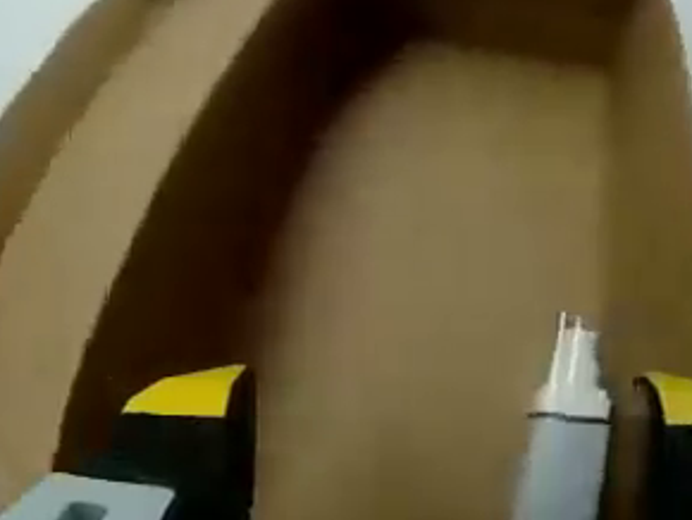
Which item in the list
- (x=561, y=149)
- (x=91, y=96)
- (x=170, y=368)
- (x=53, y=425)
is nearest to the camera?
(x=53, y=425)

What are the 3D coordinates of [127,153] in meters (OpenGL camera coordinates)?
(-0.079, 0.034, -0.167)

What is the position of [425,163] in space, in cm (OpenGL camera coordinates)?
(3.7, 4.5, -23.1)

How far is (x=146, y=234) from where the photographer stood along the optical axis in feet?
0.448

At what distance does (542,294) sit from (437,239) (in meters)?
0.050

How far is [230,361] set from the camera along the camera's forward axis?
200mm

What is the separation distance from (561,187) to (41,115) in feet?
0.886

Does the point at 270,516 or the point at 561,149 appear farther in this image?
the point at 561,149

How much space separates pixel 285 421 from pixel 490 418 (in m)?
0.077

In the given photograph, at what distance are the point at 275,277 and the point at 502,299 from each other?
0.095m

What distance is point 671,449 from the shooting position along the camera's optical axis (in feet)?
0.242

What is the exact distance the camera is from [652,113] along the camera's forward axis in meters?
0.166

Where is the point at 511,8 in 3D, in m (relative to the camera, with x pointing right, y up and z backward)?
(0.084, 0.130, -0.229)

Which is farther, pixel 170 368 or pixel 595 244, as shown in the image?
pixel 595 244

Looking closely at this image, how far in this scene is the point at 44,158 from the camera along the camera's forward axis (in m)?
0.234

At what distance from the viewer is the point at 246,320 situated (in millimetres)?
207

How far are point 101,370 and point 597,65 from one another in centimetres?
27.5

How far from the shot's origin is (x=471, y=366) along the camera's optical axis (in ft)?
0.624

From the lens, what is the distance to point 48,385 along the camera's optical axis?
12.2 cm

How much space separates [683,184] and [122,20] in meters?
0.305

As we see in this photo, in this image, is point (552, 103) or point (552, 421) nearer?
point (552, 421)

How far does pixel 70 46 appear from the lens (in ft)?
0.784

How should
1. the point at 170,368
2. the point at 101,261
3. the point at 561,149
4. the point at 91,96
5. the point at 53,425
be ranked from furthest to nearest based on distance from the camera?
the point at 91,96
the point at 561,149
the point at 170,368
the point at 101,261
the point at 53,425
